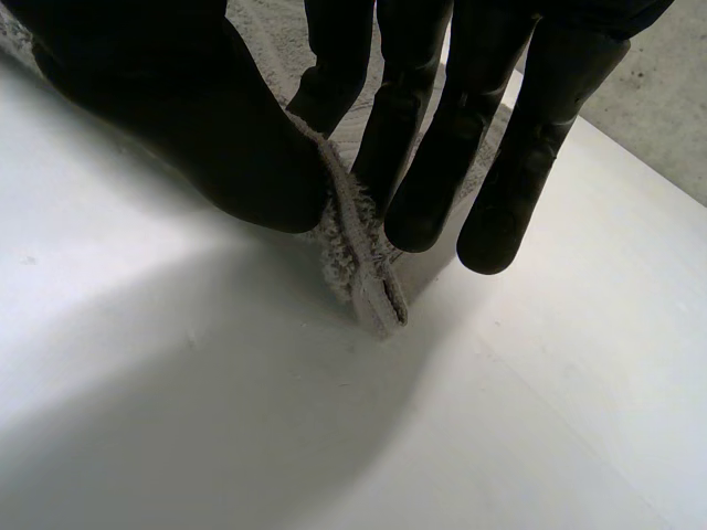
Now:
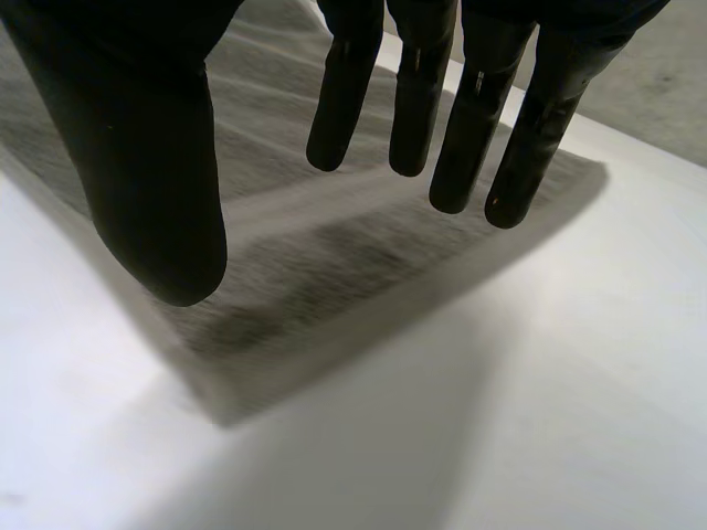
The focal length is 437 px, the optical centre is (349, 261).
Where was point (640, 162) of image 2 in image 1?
[593, 151]
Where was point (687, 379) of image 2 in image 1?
[550, 343]
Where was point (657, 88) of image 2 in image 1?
[630, 83]
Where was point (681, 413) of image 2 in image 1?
[528, 371]
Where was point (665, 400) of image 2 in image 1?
[518, 357]
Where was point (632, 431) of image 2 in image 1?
[470, 378]
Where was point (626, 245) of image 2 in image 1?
[544, 217]
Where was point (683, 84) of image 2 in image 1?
[654, 83]
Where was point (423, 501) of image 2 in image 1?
[206, 400]
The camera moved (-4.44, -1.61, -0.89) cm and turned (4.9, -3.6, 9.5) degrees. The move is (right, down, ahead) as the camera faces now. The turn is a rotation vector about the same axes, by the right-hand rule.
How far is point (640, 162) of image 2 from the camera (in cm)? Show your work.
Same point in image 1: (593, 151)
Lens distortion: small
With the camera's turn undone = (593, 151) rotated by (-4.9, 3.6, -9.5) degrees = (605, 145)
Parallax in x = 605 − 640 = -35 px
Pixels from centre = 605 − 349 = 256 px
Depth = (focal length × move right − pixels from centre × move ahead) / parallax = (437 × (-4.44) − 256 × (-0.89)) / (-35) = (-1940.28 − (-227.84)) / (-35) = -1712.44 / (-35) = 48.9 cm
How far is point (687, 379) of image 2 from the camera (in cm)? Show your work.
Same point in image 1: (550, 343)
Lens distortion: small
With the camera's turn undone = (550, 343) rotated by (-4.9, 3.6, -9.5) degrees = (603, 347)
Parallax in x = 603 − 687 = -84 px
Pixels from centre = 603 − 349 = 254 px
Depth = (focal length × move right − pixels from centre × move ahead) / parallax = (437 × (-4.44) − 254 × (-0.89)) / (-84) = (-1940.28 − (-226.06)) / (-84) = -1714.22 / (-84) = 20.4 cm
